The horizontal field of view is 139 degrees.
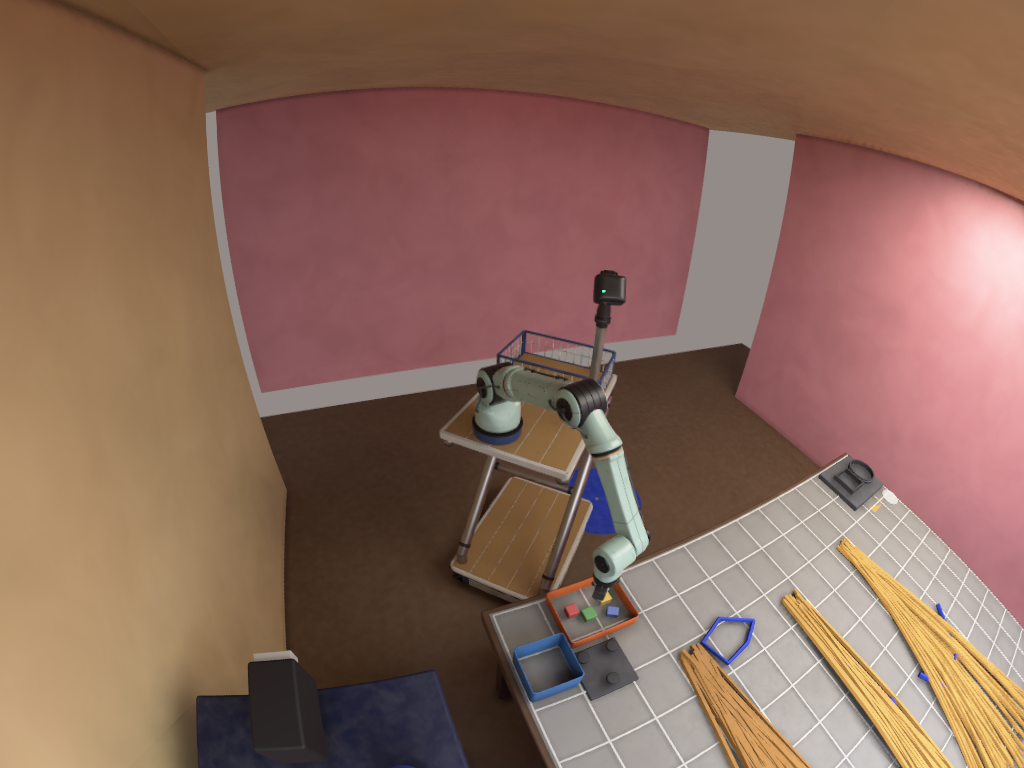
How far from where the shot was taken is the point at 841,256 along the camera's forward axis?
2.26 metres

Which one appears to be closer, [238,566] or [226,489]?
[238,566]

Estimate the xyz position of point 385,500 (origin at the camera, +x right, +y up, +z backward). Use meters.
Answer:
(-0.754, -0.694, -2.376)

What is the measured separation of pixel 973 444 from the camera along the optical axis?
56.73 inches

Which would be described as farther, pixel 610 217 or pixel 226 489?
pixel 610 217

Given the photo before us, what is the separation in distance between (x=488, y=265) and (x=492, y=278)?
125 mm

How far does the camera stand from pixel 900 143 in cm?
133.1

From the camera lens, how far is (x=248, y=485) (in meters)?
1.65

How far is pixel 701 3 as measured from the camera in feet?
2.38

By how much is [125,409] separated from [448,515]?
1817mm

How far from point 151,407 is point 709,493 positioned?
2.90 meters

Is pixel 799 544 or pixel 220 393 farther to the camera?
pixel 220 393

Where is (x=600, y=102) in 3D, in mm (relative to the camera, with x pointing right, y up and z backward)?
(754, 2399, -2992)

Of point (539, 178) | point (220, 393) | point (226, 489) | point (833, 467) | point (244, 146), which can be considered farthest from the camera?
point (539, 178)

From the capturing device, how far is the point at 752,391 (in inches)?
131.06

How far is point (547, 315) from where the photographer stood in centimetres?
392.7

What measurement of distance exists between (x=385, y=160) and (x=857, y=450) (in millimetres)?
4096

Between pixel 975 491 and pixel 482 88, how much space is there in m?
4.44

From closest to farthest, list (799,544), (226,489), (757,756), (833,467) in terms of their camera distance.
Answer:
(757,756) → (799,544) → (226,489) → (833,467)

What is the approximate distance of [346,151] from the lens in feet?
8.49

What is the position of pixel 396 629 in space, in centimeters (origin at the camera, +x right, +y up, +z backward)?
(-53.3, -113.4, -167.4)

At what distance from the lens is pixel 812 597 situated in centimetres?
106.3

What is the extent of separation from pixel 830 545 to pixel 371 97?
3.72 meters
